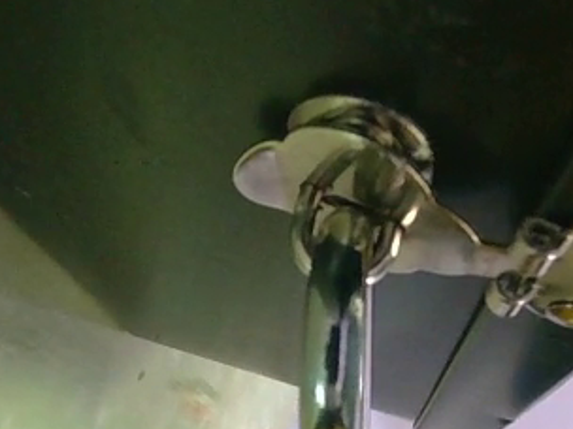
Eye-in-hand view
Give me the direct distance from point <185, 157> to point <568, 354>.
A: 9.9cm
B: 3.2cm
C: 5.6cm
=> C: 5.6cm
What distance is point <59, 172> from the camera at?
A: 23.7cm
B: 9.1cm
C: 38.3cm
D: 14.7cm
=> B: 9.1cm
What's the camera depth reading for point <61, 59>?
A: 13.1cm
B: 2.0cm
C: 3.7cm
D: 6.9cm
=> D: 6.9cm
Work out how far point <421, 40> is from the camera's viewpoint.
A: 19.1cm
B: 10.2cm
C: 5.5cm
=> C: 5.5cm
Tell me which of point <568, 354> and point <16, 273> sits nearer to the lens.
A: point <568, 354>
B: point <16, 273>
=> A: point <568, 354>
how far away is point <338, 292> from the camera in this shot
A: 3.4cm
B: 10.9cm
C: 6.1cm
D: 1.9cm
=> C: 6.1cm
